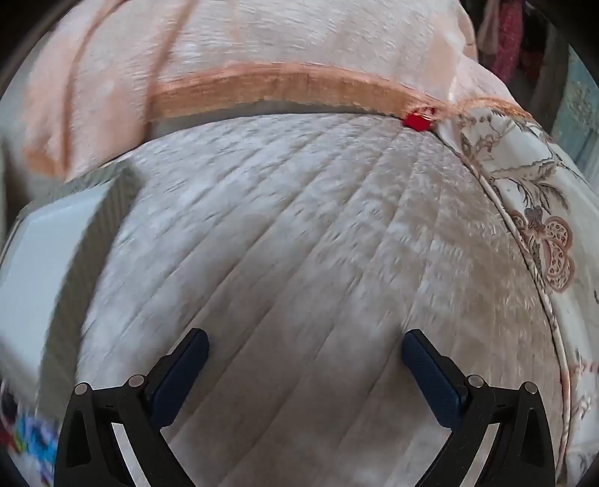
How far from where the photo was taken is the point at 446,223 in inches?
6.71

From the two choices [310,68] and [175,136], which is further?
[175,136]

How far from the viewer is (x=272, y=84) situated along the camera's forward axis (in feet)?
0.706

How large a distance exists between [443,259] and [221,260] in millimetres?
156

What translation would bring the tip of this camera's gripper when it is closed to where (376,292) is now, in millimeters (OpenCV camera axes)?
(43, -21, 3)

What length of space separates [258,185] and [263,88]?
15.6 cm

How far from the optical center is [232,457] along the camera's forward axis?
0.081 m

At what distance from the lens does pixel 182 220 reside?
0.160m

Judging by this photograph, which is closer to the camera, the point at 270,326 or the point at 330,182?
the point at 270,326

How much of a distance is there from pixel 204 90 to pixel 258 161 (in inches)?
5.24

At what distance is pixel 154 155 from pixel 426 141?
383 millimetres

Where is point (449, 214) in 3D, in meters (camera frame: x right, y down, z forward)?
(0.138, -0.048, 0.179)

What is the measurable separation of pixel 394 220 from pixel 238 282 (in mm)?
121

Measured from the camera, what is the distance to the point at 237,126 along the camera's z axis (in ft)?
0.812

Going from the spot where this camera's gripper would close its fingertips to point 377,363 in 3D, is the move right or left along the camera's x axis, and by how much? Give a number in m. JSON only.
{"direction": "right", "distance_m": 0.039}

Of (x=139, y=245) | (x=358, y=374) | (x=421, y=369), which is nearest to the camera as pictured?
(x=421, y=369)

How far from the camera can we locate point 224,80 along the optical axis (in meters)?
0.195

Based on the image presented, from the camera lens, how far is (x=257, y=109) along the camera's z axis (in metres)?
0.243

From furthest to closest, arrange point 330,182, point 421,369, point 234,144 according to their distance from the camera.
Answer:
point 234,144 > point 330,182 > point 421,369

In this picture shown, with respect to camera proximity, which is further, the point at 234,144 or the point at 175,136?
the point at 175,136

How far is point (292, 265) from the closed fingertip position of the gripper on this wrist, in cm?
3.9

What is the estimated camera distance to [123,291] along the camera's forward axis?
0.128m

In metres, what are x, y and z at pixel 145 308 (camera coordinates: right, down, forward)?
(-0.100, 0.027, 0.122)

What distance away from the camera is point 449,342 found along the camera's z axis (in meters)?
0.115

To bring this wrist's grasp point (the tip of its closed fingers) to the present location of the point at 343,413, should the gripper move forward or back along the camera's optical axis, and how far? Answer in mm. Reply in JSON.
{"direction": "back", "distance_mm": 33}

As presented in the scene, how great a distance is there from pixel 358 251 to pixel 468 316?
9.1 centimetres

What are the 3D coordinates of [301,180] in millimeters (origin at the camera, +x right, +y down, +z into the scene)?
(0, -71, 183)
